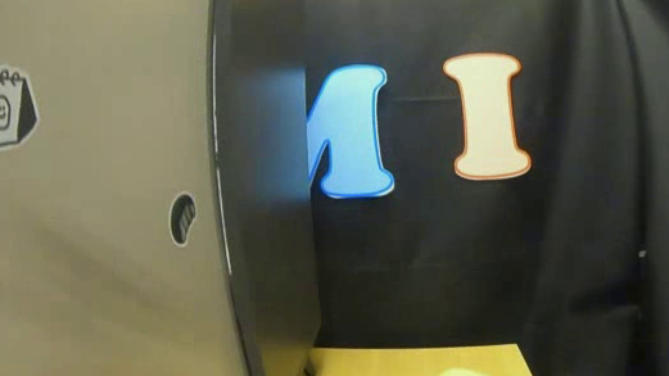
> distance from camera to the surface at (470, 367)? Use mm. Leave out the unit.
630
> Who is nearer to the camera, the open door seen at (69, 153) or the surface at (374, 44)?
open door seen at (69, 153)
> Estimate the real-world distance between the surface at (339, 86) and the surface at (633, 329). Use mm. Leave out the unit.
850
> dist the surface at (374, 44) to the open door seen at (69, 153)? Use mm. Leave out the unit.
708
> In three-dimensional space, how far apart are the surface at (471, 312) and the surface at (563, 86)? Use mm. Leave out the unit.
576
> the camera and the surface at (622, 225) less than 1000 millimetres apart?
Yes.
